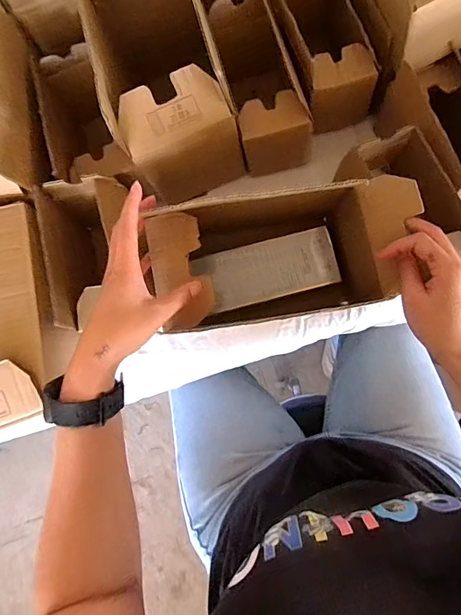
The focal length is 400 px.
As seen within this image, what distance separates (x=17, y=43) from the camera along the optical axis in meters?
0.477

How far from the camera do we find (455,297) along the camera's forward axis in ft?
1.153

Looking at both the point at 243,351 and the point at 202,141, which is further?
the point at 243,351

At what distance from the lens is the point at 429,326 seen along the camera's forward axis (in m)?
0.365

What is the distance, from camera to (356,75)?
0.481 metres

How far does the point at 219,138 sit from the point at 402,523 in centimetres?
41.9

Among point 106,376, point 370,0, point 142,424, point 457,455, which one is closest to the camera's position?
point 106,376

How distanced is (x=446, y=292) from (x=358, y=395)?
1.130 feet

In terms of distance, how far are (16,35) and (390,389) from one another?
2.339 ft

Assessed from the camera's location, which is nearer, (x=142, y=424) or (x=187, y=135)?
(x=187, y=135)

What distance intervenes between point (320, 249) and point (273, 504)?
0.309m

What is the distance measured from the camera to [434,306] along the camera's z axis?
0.359 metres

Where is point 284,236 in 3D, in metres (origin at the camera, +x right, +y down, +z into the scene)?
(0.074, -0.097, 0.538)

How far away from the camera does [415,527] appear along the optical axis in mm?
263

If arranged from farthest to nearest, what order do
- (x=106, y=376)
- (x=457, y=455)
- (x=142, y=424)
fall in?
1. (x=142, y=424)
2. (x=457, y=455)
3. (x=106, y=376)

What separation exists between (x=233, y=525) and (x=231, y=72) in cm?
66.3

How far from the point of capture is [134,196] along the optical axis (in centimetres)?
35.7

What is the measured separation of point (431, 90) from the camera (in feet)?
1.557

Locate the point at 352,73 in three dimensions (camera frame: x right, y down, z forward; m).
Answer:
(0.156, -0.300, 0.481)

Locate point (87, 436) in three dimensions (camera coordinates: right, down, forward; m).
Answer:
(-0.113, 0.100, 0.342)

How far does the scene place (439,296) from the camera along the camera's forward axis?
0.356m

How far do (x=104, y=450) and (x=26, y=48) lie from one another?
19.37 inches

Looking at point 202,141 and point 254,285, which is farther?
point 254,285
